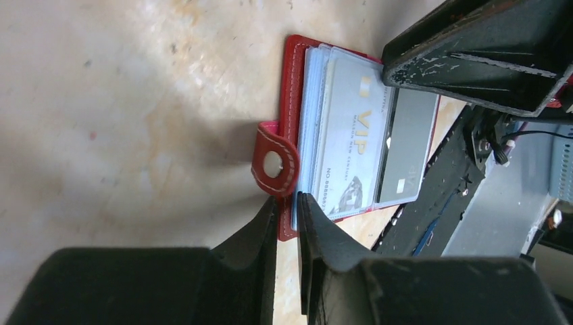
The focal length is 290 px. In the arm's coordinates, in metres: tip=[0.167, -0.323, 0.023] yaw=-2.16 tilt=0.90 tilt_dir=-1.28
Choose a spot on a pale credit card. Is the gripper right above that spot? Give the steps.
Pale credit card: pixel (355, 115)
Going straight down, the gripper lands at: (288, 199)
Error right in the image: about 0.045 m
Error up in the image: about 0.042 m
Image right, in the arm's axes = (cos(yaw), sin(yaw)) = (cos(-2.16), sin(-2.16)) = (-0.556, -0.831)
Image up, in the arm's axes = (-sin(yaw), cos(yaw)) = (0.831, -0.556)
Move = error right * image right + error up * image up = 0.045 * (-0.556, -0.831) + 0.042 * (0.831, -0.556) = (0.010, -0.061) m
Target = tip + move = (0.167, -0.323) + (0.010, -0.061) = (0.177, -0.384) m
Distance to move = sqrt(0.010^2 + (-0.061)^2) = 0.062 m
Lined up (within 0.02 m)? 0.062 >= 0.02, so no
